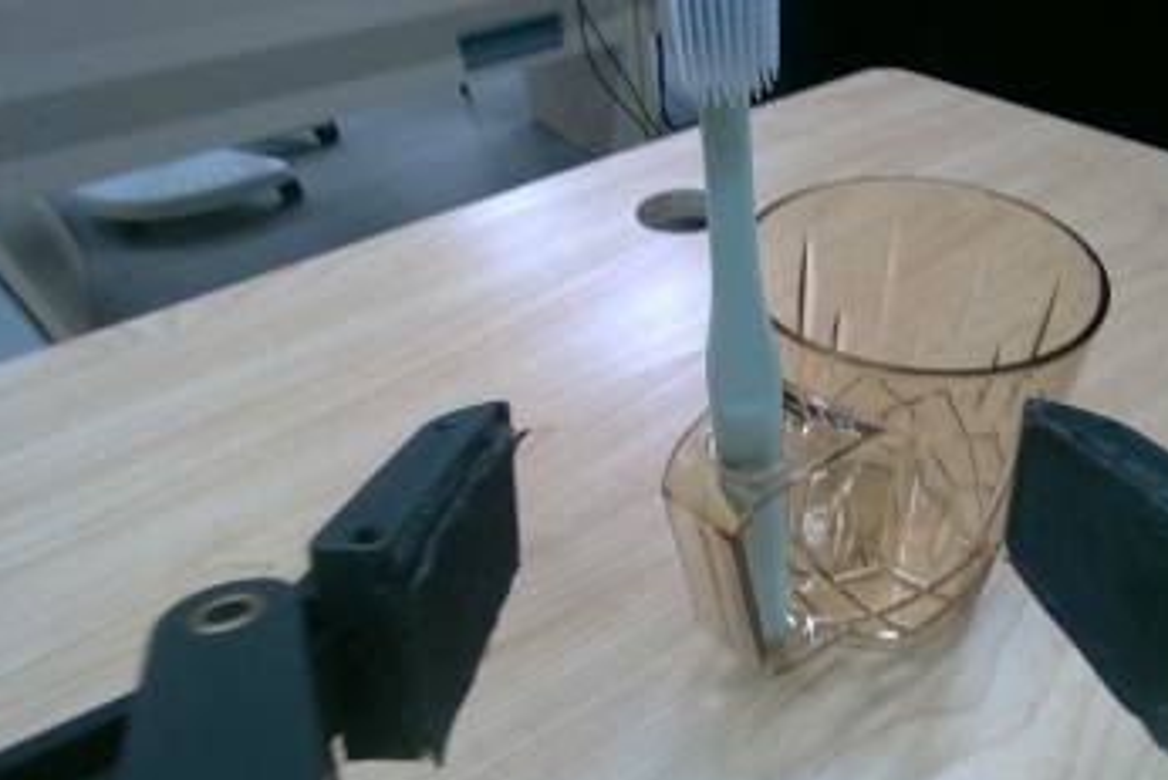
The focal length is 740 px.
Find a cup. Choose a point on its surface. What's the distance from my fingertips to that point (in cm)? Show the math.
Where the fingertips would meet: pixel (748, 454), depth ≈ 11.4 cm
Cup: pixel (936, 288), depth ≈ 19.8 cm
Ahead = object depth − fingertip depth = 19.8 − 11.4 = 8.4 cm
Right of the fingertips ≈ 5.8 cm
Down from the fingertips ≈ -3.9 cm
Straight-line distance = √(ahead² + right² + down²) = √(8.4² + 5.8² + (-3.9)²) = 10.9 cm
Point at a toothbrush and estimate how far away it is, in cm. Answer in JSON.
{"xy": [740, 396], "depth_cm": 11.9}
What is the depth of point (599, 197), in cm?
40.5
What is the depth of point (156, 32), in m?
1.080
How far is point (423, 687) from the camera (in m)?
0.070
